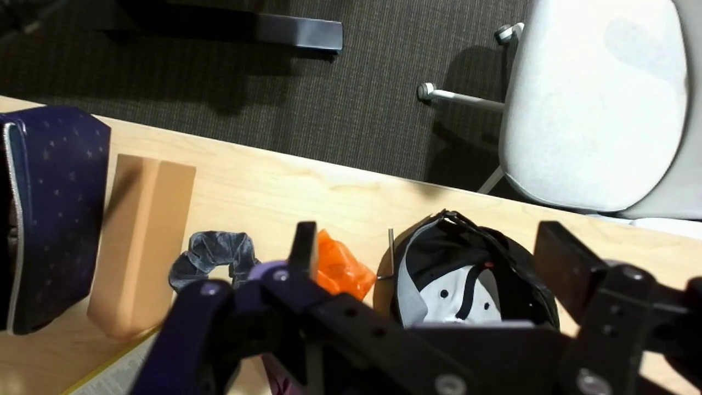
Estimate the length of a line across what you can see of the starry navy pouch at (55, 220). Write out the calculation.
Real size ~ 18.1 cm
Endpoints: (55, 106), (55, 317)
Size in the image = 317 - 106 = 211 px
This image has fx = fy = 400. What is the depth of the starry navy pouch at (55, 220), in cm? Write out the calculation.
Depth = focal length * real size / size in the image = 400 * 18.1 / 211 = 34.3 cm
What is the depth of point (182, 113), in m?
1.138
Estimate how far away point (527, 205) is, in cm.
50.6
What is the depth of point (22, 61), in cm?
105.0
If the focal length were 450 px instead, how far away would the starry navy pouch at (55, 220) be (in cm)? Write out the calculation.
Depth = focal length * real size / size in the image = 450 * 18.1 / 211 = 38.6 cm
